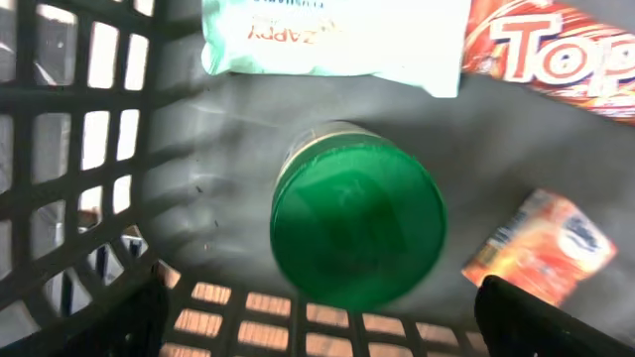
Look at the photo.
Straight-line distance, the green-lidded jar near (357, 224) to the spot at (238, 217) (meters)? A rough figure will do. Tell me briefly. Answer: The straight-line distance between the green-lidded jar near (357, 224) and the spot at (238, 217) is 0.11m.
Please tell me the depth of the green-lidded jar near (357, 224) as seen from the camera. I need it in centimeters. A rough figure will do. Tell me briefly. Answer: The green-lidded jar near (357, 224) appears at a camera distance of 11cm.
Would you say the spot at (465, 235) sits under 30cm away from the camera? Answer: yes
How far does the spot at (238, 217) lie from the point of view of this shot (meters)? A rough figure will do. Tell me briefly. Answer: In camera coordinates, the spot at (238, 217) has a depth of 0.20m.
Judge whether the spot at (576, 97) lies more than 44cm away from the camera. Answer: no
